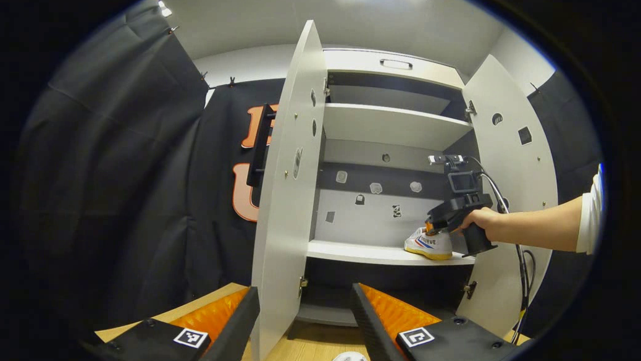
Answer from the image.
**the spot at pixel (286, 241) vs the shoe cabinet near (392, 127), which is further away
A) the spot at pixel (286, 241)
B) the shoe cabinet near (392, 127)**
B

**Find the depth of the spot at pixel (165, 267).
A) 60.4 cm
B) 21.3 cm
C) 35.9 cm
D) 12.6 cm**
A

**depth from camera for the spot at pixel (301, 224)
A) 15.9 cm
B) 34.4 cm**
B

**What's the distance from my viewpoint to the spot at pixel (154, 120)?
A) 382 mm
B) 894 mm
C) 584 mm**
C

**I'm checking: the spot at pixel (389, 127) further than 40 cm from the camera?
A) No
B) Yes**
B

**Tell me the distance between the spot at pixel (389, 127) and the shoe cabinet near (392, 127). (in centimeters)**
1.1 cm.

